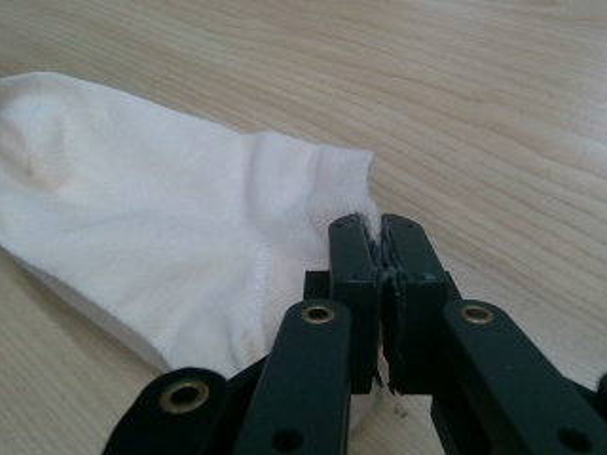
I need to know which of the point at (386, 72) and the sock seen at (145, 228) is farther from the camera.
The point at (386, 72).
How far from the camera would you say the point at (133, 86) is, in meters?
0.247 m.
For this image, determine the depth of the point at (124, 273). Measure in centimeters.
11.1 cm.
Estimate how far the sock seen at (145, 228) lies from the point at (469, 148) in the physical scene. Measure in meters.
0.139 m.
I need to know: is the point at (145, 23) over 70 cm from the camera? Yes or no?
No.
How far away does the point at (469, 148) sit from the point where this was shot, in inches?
7.1 in.
